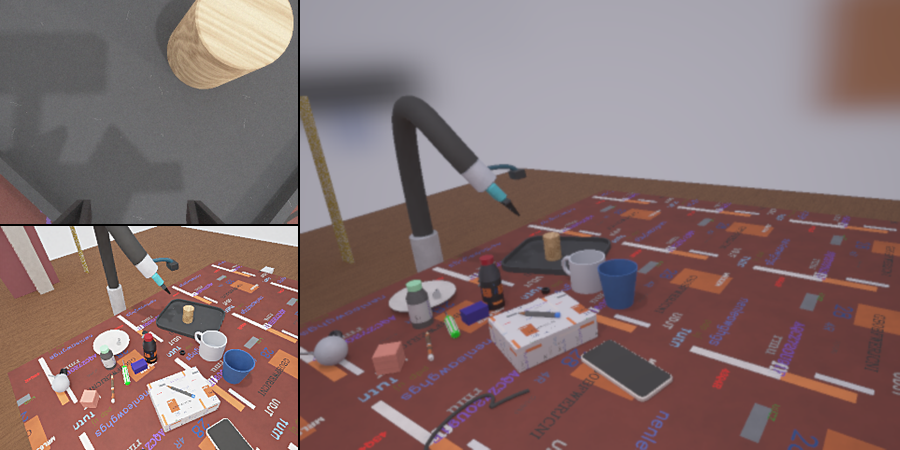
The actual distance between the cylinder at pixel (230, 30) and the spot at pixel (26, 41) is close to 124 mm.
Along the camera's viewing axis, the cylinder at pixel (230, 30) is 168 mm out.
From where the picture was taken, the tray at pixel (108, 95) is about 229 mm away.
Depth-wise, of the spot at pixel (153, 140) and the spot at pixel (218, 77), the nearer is the spot at pixel (218, 77).
